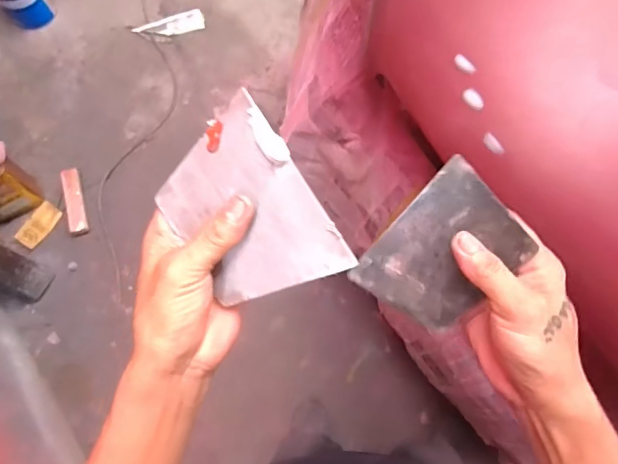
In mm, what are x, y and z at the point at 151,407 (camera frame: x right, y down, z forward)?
(-103, 115, 305)

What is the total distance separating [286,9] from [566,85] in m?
1.331

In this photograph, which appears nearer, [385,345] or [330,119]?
[330,119]

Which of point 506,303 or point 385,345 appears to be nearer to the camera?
point 506,303

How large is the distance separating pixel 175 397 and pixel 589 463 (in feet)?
0.890

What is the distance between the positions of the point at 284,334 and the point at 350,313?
0.203m

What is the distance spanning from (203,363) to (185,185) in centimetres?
12.2

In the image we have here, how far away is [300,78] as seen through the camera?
0.946 meters

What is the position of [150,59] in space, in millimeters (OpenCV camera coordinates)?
(-568, -617, 1675)

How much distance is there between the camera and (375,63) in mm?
662

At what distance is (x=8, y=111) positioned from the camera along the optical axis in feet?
5.150

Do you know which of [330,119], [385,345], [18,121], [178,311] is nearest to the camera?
[178,311]

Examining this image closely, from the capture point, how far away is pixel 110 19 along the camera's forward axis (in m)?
1.687

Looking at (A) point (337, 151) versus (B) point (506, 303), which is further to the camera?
(A) point (337, 151)

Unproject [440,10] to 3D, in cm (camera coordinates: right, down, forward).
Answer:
(16.3, -27.6, 58.0)

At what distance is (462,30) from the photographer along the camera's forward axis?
1.868ft

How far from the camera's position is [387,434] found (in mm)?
1340

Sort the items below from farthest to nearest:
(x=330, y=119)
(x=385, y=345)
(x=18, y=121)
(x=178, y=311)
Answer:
1. (x=18, y=121)
2. (x=385, y=345)
3. (x=330, y=119)
4. (x=178, y=311)

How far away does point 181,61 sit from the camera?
1.670 metres

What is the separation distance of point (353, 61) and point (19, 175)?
46.81 inches

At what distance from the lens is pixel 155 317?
0.960ft

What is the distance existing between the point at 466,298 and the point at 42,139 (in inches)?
62.92

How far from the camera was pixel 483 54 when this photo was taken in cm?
55.9
